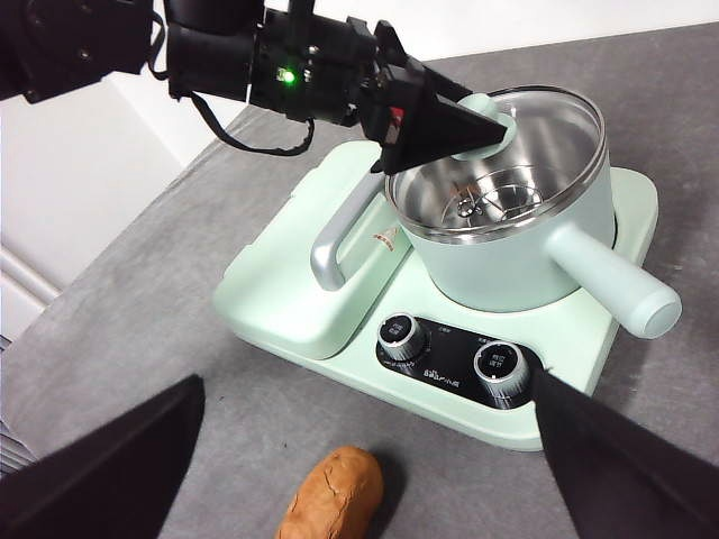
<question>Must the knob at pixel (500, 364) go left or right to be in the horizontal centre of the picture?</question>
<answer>left</answer>
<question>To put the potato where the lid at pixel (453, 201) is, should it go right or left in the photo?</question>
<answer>right</answer>
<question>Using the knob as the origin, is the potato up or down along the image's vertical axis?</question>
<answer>down</answer>
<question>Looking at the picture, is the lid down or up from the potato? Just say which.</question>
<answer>up</answer>
